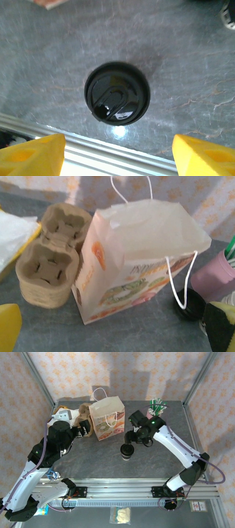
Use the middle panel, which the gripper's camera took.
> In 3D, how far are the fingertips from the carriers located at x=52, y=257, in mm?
I'd put it at 325 millimetres.
